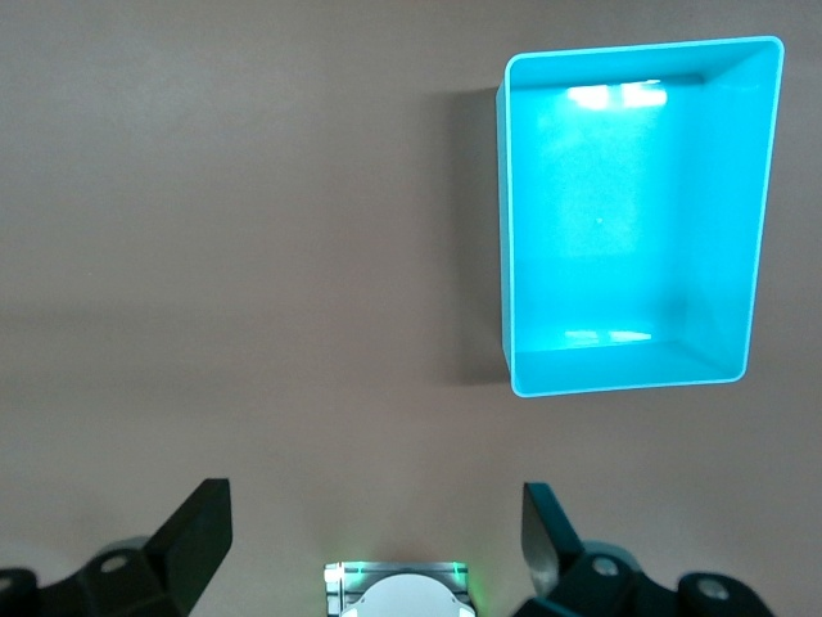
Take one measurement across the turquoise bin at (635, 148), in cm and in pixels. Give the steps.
Actual size ≈ 32.5 cm
Opposite edges: (639, 47), (647, 386)
Size in the image = √((647 − 639)² + (386 − 47)²) = 339 px
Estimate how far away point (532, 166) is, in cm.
54.5
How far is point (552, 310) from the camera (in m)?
0.589
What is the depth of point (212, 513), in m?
0.136
